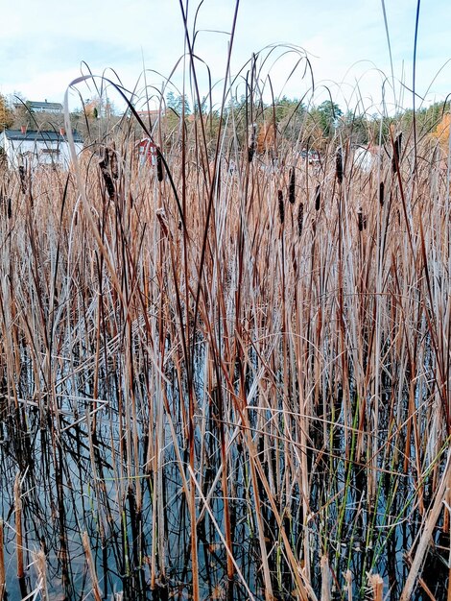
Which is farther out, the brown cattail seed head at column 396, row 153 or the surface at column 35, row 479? The surface at column 35, row 479.
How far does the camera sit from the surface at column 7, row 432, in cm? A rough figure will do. 359 centimetres.
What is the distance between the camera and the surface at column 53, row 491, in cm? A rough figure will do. 321 centimetres.
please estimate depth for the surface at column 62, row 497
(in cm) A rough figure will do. 314 centimetres.
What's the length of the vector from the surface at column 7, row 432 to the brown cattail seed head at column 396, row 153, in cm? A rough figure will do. 229 centimetres.
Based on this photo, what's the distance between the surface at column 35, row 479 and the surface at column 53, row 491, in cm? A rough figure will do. 12 centimetres.
